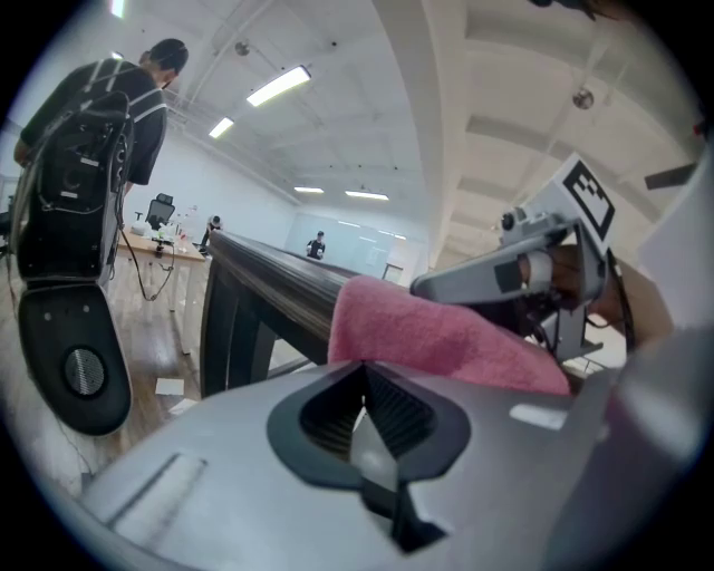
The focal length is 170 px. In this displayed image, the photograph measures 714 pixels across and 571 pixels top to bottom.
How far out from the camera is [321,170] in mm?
4650

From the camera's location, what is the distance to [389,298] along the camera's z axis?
124mm

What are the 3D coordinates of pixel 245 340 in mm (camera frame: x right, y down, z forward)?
(-157, 88, 201)

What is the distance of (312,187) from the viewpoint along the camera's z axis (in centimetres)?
458.1

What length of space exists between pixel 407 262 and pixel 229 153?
5889 millimetres

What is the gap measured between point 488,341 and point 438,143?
1.417 metres

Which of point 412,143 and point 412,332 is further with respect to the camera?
point 412,143

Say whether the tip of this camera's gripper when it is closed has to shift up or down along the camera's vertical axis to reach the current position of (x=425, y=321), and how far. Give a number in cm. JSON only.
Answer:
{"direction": "up", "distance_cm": 2.3}

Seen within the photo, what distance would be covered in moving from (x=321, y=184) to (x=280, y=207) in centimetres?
173.9

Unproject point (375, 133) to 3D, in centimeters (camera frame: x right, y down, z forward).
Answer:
(31.2, -284.2, 273.4)

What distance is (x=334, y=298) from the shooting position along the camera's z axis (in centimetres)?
14.3

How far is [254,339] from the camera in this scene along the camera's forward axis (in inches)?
7.61

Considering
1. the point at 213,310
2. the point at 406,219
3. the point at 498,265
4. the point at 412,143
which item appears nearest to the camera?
the point at 498,265

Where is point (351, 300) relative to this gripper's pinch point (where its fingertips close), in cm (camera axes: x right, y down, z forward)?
(-1.4, -3.6, 1.6)

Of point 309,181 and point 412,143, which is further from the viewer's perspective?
point 309,181

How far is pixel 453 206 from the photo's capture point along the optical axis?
3958mm

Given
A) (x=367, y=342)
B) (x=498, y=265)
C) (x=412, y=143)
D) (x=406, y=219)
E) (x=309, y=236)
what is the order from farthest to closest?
1. (x=309, y=236)
2. (x=406, y=219)
3. (x=412, y=143)
4. (x=367, y=342)
5. (x=498, y=265)

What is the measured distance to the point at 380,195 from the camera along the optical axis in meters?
3.613

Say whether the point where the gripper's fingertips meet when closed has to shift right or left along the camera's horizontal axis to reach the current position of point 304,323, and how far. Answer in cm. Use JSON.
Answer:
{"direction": "left", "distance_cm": 5.9}

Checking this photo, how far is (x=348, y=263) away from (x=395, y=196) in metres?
2.416

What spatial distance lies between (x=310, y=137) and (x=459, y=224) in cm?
481.3

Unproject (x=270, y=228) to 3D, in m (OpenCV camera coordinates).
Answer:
(-3.134, -1.741, 5.449)

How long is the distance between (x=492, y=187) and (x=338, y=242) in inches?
172.15

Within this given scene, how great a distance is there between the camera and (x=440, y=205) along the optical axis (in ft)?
6.012

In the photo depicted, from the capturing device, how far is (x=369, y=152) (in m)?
3.352

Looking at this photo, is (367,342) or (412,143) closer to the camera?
(367,342)

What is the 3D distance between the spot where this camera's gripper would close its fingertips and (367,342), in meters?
0.017
